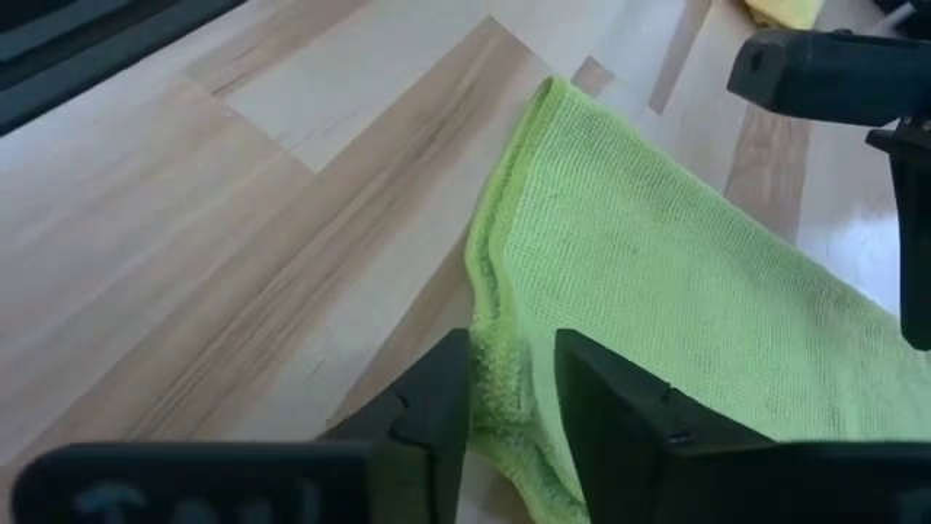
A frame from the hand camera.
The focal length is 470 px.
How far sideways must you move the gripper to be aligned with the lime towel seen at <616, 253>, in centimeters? Right 4.3 cm.
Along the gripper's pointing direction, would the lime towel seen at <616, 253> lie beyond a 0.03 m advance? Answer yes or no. Yes.
